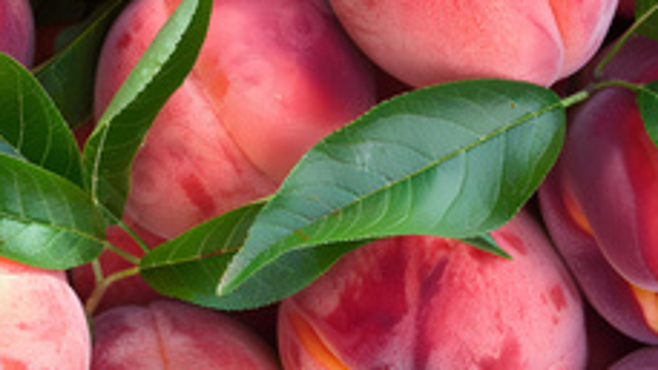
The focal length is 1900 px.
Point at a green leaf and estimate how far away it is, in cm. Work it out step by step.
Position in the image: (412, 170)
Opposite edges: (222, 279), (564, 113)
Size in the image = sqrt((564 - 222)^2 + (279 - 113)^2) = 380 px
True size: about 8.4 cm
Depth = focal length * true size / size in the image = 1900 * 8.4 / 380 = 42.0 cm
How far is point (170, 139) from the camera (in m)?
0.441
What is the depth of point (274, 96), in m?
0.438
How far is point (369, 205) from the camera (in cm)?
40.8
